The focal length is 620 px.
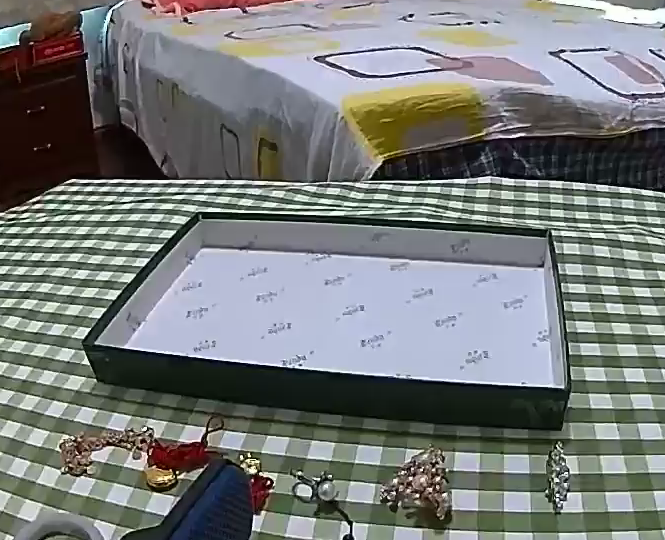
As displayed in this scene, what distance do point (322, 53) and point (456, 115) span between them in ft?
1.19

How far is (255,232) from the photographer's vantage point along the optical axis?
582mm

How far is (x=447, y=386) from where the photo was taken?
0.35 m

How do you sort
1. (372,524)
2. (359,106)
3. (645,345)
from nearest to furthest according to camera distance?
(372,524) → (645,345) → (359,106)

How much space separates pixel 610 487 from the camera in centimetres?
31.0

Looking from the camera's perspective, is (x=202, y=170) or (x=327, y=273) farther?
(x=202, y=170)

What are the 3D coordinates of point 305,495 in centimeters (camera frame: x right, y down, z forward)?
(-2.0, 12.5, 33.4)

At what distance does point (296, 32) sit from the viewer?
139.0cm

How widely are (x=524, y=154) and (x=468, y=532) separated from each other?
0.75 metres

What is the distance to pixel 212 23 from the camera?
1.74 meters

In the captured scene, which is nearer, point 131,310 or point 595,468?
point 595,468

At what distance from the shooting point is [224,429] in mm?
386

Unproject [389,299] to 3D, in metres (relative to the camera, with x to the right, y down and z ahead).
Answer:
(0.046, 0.024, 0.498)

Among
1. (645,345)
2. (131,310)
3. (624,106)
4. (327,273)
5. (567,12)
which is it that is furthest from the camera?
(567,12)

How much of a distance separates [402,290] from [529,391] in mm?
183

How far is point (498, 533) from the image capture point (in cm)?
29.6

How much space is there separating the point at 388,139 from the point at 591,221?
0.30m

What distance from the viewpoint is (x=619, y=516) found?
29.1 cm

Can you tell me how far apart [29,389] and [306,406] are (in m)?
0.23

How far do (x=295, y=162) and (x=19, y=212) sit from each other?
41.5cm

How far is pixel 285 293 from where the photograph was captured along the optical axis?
517 mm

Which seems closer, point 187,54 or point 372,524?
point 372,524

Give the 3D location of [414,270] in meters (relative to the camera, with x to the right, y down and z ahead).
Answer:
(0.071, 0.000, 0.533)
